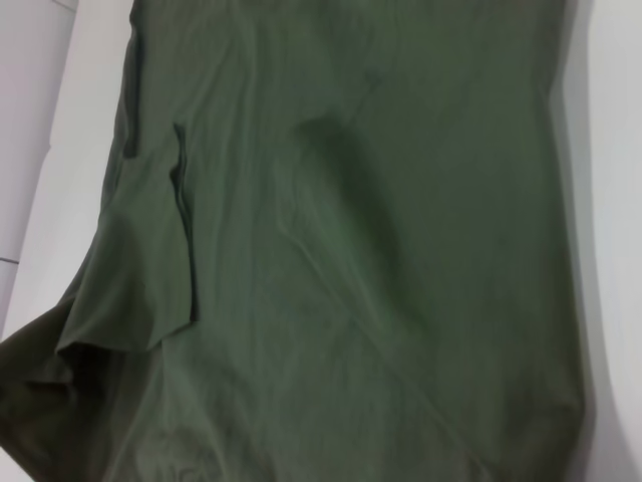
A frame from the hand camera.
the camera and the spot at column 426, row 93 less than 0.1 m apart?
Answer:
no
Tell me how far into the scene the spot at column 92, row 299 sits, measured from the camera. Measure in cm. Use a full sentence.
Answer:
The spot at column 92, row 299 has a depth from the camera of 48.2 cm.
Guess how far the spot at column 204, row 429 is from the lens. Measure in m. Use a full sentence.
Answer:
Relative to the camera, the spot at column 204, row 429 sits at a depth of 0.360 m.
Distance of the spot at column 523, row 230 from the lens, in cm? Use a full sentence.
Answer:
From where the picture was taken, the spot at column 523, row 230 is about 23.7 cm away.
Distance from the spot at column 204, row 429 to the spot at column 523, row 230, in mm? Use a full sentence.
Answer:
The estimated distance from the spot at column 204, row 429 to the spot at column 523, row 230 is 224 mm.
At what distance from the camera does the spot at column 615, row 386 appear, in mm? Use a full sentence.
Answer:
The distance from the camera to the spot at column 615, row 386 is 203 mm.
